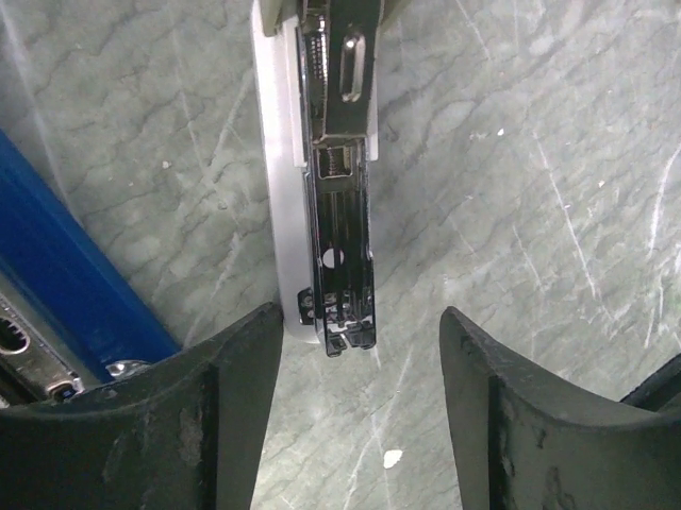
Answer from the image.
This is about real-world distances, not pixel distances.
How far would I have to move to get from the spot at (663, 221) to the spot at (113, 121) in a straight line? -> 220 mm
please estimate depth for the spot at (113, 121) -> 122 mm
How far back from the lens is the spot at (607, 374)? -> 225 mm
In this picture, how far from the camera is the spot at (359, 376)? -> 175 mm
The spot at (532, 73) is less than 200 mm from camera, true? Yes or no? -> yes
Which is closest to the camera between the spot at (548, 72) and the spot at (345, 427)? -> the spot at (548, 72)
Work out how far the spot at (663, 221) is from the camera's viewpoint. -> 198 mm
